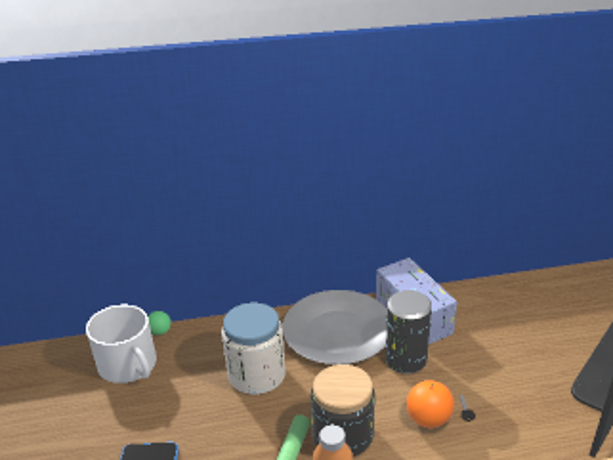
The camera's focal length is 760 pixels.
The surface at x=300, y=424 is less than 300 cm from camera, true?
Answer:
Yes
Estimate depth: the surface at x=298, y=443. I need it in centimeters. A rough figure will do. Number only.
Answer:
104
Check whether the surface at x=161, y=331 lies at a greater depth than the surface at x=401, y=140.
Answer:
No
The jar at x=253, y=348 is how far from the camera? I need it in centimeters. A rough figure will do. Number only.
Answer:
109
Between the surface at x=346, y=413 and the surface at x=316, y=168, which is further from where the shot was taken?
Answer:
surface at x=316, y=168
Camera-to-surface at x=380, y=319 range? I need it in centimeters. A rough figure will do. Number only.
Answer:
126
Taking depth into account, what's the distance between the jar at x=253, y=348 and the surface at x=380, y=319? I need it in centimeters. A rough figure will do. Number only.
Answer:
26
